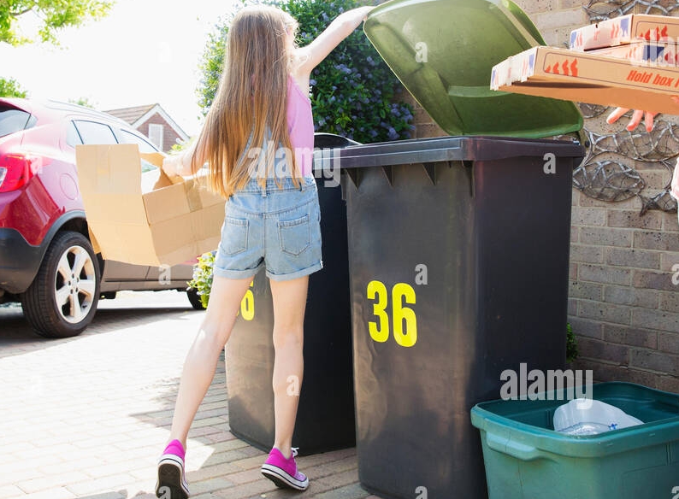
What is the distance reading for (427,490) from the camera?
2959 millimetres

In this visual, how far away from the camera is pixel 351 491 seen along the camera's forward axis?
3221mm

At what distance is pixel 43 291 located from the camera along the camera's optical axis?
20.1 ft

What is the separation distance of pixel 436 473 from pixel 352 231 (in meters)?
0.93

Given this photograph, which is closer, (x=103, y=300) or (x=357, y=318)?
(x=357, y=318)

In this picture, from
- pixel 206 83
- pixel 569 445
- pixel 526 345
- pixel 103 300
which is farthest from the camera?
pixel 103 300

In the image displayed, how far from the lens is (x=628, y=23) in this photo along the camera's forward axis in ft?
6.79

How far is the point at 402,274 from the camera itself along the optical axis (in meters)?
2.98

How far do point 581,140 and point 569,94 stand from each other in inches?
91.1

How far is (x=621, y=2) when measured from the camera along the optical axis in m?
4.50

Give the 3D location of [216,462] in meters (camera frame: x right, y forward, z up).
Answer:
(-0.53, 3.56, -0.91)

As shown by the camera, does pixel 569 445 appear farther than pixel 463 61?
No

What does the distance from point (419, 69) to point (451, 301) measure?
1.20 metres

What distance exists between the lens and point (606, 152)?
4624 mm

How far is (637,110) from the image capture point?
8.30ft

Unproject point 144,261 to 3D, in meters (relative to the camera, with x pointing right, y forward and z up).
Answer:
(-0.81, 3.39, -0.05)

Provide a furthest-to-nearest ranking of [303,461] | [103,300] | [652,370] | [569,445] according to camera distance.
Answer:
[103,300]
[652,370]
[303,461]
[569,445]

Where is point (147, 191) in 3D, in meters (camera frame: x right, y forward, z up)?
(-0.78, 3.32, 0.24)

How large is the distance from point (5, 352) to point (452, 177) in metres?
4.26

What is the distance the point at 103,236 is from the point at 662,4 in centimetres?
306

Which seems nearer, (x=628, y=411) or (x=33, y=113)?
(x=628, y=411)

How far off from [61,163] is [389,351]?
4.14 meters

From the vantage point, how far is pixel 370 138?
541cm
